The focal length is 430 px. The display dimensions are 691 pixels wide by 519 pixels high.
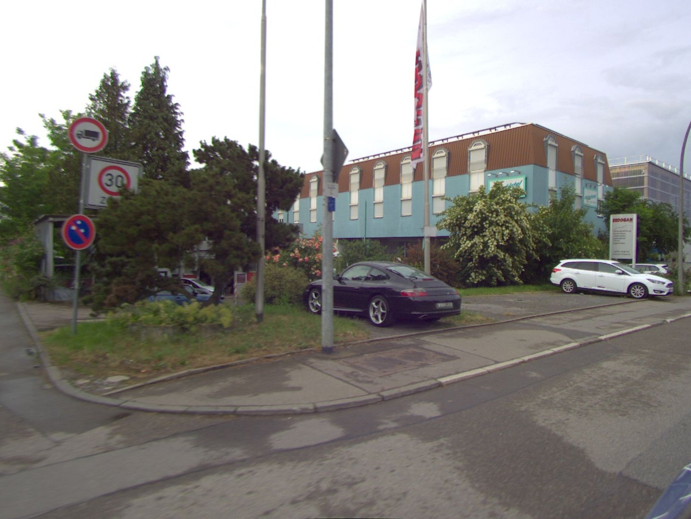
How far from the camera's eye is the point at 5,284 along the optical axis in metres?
14.6

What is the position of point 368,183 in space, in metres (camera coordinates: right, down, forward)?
(2.36, -7.43, 43.49)

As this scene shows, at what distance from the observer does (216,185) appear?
6.80 meters

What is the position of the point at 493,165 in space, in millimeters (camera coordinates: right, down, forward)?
(11342, -6852, 32439)

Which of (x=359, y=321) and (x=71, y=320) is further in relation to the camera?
(x=71, y=320)

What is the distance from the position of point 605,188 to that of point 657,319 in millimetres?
32539

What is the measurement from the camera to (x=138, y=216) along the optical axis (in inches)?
270

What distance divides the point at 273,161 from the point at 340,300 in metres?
3.93

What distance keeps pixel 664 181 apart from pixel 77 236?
2319 inches

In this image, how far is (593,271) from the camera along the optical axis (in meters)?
17.8

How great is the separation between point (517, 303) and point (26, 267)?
16.3 m

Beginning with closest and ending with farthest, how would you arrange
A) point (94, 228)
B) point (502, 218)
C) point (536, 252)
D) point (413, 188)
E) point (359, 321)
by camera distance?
point (94, 228) < point (359, 321) < point (502, 218) < point (536, 252) < point (413, 188)

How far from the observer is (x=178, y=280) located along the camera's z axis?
29.3 feet

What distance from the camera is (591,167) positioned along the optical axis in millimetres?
36153

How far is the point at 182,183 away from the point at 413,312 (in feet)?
15.2

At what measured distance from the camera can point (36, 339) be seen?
25.2ft

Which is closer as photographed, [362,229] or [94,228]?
[94,228]

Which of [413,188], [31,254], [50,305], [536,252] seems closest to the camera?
[50,305]

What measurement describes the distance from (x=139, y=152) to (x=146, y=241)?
18441mm

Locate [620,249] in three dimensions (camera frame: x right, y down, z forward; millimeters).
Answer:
(12878, -435, 19822)

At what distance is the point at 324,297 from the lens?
11.0 meters

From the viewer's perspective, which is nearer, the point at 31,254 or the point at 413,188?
the point at 31,254

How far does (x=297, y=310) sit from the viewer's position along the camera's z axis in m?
9.53
